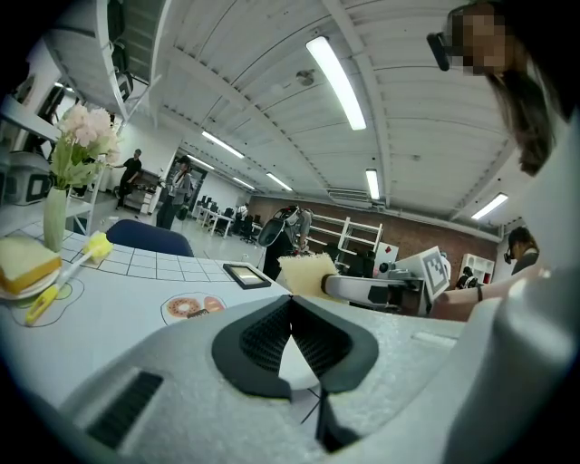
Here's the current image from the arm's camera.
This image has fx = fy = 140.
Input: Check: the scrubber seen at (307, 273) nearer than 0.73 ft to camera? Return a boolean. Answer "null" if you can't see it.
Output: True
